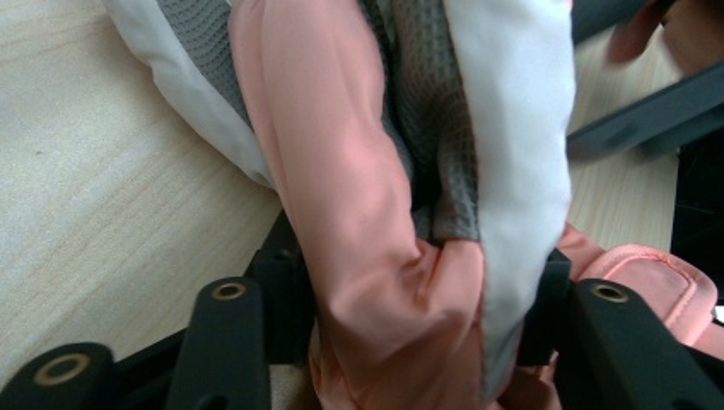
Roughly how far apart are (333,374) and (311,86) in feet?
0.180

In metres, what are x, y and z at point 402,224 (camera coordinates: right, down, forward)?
(0.007, 0.003, 0.066)

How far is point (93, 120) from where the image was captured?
0.092 meters

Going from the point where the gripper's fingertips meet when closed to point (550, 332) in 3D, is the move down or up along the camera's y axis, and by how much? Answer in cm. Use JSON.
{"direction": "down", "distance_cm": 1.8}

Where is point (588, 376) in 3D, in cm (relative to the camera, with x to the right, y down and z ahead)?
(3.8, 2.9, 6.2)

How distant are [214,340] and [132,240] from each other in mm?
50

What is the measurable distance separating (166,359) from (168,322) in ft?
0.094

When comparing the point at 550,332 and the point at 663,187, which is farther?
the point at 663,187

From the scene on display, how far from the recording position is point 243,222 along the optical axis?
104 millimetres

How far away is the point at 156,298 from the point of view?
0.291ft

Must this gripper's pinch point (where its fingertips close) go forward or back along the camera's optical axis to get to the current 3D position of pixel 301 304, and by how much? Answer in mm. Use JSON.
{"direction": "back", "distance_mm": 42}

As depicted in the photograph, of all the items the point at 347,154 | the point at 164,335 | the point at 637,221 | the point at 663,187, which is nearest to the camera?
the point at 347,154

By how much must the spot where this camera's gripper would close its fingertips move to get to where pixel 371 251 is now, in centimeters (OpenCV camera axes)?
(-0.8, 0.1, -4.8)

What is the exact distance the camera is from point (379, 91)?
6.6 centimetres

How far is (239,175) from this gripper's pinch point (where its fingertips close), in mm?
48

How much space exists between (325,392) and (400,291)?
0.097ft

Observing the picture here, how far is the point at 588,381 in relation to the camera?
62 mm

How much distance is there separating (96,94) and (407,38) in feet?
0.268

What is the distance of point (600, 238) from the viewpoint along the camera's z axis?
188 mm

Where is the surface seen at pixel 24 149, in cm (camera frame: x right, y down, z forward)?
(-7.7, -1.3, 8.4)

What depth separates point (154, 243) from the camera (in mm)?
92

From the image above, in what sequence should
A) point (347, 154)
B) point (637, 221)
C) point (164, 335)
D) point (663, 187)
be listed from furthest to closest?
point (663, 187) > point (637, 221) > point (164, 335) > point (347, 154)

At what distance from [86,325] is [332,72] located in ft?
0.251

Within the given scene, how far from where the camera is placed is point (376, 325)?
65mm

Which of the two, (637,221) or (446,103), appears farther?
(637,221)

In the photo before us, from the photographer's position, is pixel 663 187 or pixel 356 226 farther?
pixel 663 187

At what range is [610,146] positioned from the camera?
97mm
